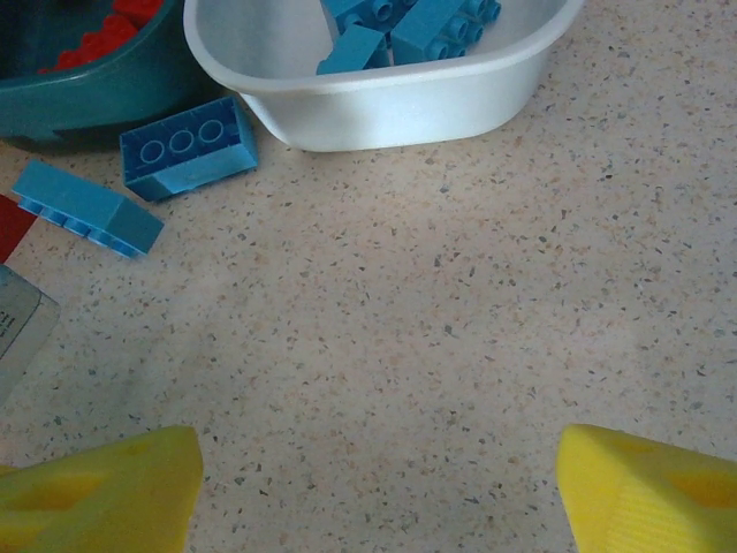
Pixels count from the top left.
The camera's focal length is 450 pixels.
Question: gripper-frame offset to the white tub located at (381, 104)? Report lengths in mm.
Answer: right 3; up 56; forward 126

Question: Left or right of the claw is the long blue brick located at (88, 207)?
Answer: left

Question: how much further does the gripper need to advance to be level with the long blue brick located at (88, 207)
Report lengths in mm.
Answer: 134

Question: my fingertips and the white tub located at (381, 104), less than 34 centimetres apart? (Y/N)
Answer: Y

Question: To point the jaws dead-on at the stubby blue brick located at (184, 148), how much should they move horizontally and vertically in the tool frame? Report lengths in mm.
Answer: left 97; up 32

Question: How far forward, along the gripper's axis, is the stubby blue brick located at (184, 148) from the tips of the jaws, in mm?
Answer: 168

